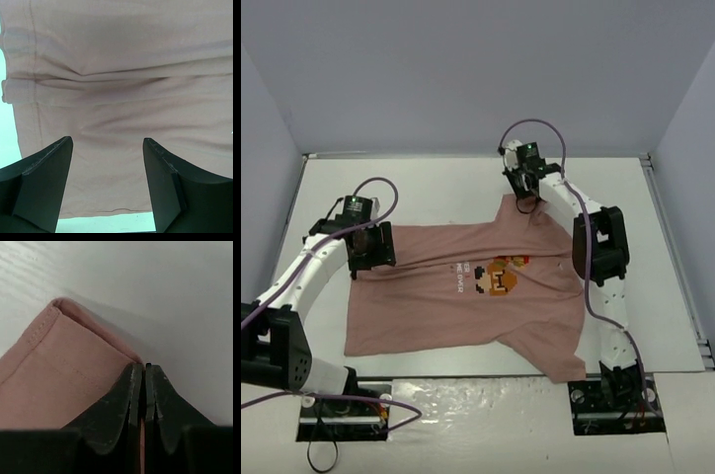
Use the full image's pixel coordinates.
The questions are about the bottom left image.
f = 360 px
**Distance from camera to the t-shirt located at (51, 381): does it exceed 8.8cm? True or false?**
true

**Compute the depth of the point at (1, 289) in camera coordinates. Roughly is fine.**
roughly 17cm

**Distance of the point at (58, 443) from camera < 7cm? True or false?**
true

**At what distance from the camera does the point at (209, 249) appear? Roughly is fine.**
roughly 17cm

